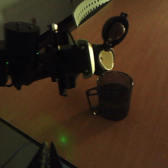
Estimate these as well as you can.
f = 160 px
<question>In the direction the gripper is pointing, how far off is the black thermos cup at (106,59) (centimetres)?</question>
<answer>Around 26.4 centimetres forward.</answer>
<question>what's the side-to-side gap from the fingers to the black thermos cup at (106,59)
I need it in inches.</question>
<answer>4.0 inches to the right to line up with the black thermos cup at (106,59).</answer>
